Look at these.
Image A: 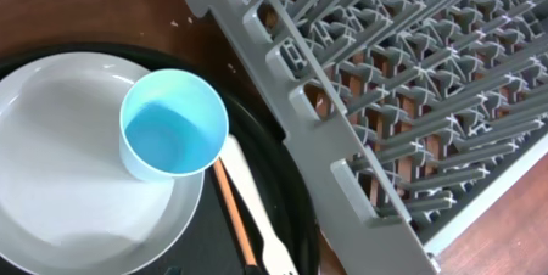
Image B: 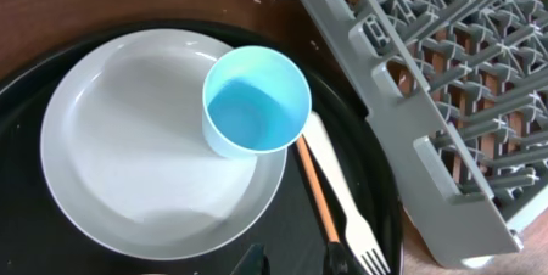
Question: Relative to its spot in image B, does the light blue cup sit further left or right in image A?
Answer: Left

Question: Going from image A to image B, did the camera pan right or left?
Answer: Left

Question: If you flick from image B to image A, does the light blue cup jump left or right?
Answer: Left

